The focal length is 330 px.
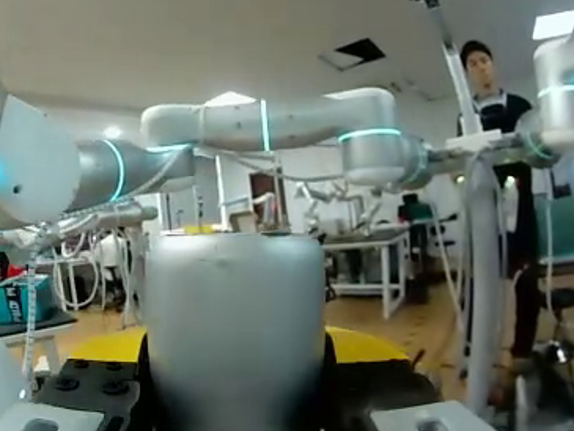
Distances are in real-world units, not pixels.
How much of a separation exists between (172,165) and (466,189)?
0.840 m

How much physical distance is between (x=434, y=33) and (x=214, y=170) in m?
3.667

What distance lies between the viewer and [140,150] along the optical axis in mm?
488

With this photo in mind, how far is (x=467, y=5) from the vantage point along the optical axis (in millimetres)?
2177

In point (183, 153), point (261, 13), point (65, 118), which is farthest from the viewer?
point (65, 118)

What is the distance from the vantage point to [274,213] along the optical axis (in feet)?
18.917

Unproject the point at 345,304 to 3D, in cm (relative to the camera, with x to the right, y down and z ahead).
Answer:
(66.1, 99.1, 359.7)

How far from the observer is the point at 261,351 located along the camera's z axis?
0.244 ft

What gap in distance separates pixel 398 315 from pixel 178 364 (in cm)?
318.3

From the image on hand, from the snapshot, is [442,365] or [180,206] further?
[180,206]

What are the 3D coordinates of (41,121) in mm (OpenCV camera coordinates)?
(-199, -74, 210)

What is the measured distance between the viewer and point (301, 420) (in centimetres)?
7.8

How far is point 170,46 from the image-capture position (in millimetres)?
2521

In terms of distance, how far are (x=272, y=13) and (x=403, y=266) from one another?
272.9cm

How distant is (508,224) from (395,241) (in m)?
2.215

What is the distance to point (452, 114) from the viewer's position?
454.9 cm

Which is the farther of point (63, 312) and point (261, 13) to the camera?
point (261, 13)

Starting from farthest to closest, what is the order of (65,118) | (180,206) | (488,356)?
(180,206), (65,118), (488,356)

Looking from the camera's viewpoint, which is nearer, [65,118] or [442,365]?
[442,365]

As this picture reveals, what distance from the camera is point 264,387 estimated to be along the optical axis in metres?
0.074

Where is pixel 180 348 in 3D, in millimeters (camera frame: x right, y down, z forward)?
(-25, 33, 74)

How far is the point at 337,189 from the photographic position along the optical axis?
3975 mm

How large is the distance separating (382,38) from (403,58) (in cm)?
59.9
